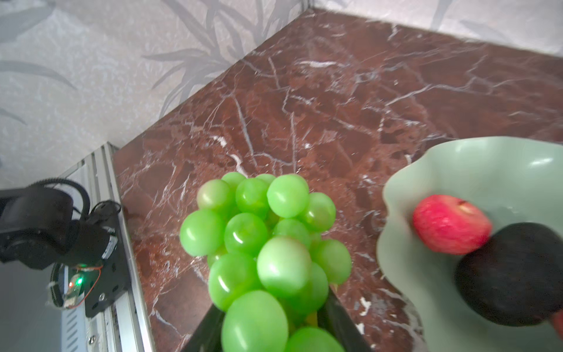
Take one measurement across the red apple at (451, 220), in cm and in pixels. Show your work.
Actual size ≈ 5.4 cm
Opposite edges: (442, 252), (459, 198)
Apparent size = √((459 - 442)² + (252 - 198)²) = 57 px
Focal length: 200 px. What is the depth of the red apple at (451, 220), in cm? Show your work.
Depth = focal length × actual size / apparent size = 200 × 5.4 / 57 = 18.9 cm
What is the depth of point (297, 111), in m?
0.405
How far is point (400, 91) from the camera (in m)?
0.357
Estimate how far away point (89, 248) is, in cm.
31.7
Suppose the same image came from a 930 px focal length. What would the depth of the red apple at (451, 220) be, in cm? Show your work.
Depth = focal length × actual size / apparent size = 930 × 5.4 / 57 = 88.1 cm
